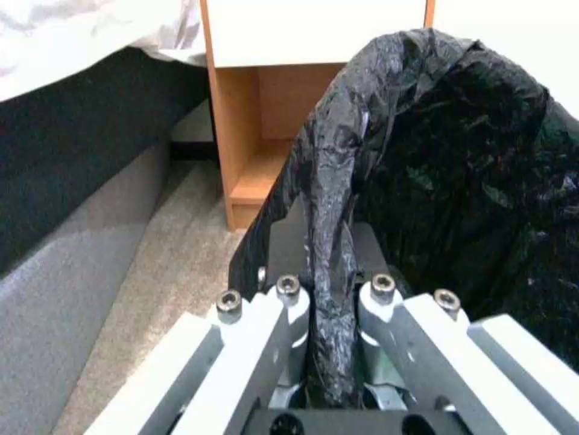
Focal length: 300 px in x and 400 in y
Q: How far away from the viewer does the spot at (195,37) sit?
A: It's 55.6 centimetres away.
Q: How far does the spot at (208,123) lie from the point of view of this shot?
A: The depth is 95.3 centimetres.
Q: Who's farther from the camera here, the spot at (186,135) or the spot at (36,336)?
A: Probably the spot at (186,135).
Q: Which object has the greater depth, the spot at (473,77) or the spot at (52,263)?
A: It would be the spot at (52,263).
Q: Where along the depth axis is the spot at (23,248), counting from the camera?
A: Its depth is about 31.6 centimetres.
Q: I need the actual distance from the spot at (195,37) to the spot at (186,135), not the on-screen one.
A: About 46.3 centimetres.
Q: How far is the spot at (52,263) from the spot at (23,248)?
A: Close to 5.8 centimetres.
